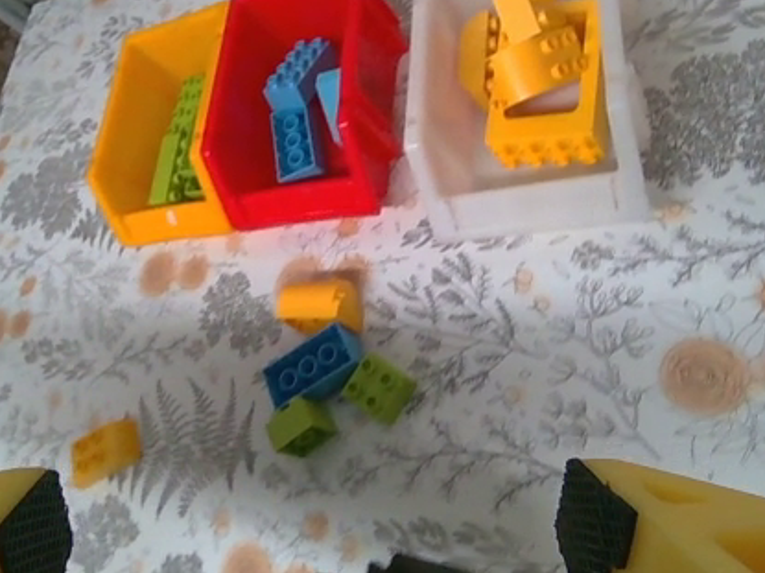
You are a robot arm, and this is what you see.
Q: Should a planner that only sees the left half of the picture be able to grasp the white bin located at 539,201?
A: No.
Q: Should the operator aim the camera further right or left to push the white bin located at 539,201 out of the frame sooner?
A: Left.
